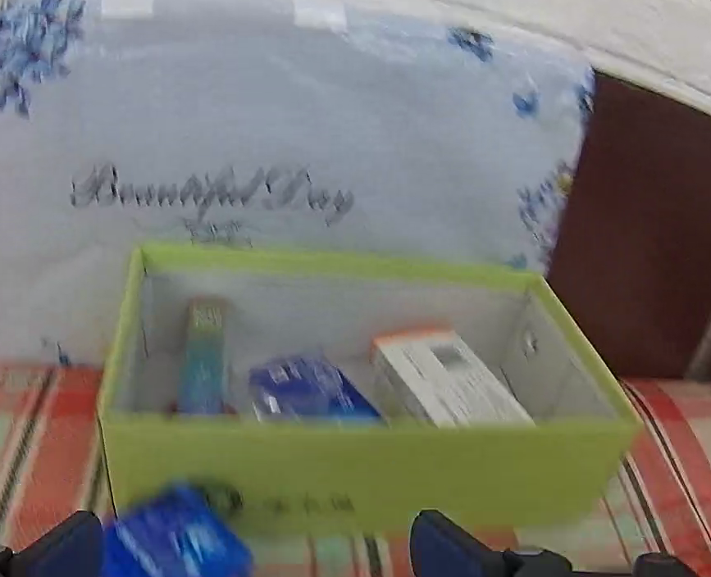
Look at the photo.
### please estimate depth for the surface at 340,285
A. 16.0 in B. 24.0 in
A. 16.0 in

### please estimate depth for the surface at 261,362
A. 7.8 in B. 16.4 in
B. 16.4 in

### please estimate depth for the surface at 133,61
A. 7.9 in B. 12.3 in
B. 12.3 in

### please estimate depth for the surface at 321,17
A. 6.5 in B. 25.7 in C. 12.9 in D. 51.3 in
C. 12.9 in

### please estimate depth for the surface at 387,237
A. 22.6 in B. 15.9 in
B. 15.9 in

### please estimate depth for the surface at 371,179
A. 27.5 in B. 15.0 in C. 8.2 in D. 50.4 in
B. 15.0 in

